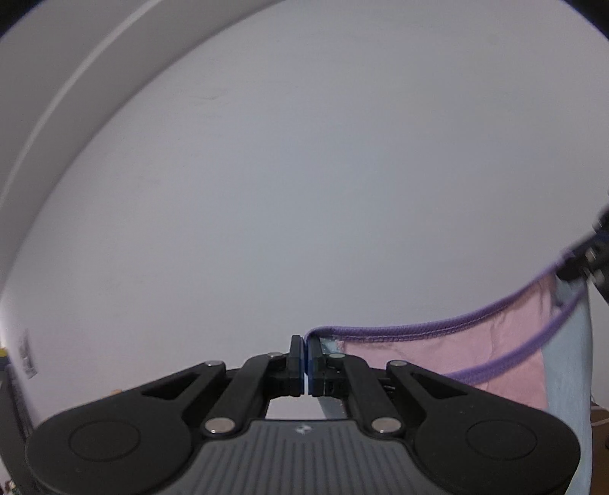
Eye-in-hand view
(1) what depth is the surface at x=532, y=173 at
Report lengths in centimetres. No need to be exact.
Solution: The surface at x=532, y=173 sits about 58 centimetres away.
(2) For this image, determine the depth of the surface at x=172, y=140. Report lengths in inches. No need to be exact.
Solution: Estimated at 35 inches.
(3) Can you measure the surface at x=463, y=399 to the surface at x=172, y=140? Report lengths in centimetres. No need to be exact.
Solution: ~114 centimetres
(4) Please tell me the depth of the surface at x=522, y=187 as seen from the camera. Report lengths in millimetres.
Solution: The camera is 593 millimetres from the surface at x=522, y=187.
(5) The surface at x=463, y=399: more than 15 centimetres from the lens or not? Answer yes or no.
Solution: no
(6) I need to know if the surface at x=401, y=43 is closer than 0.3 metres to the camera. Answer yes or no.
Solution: no
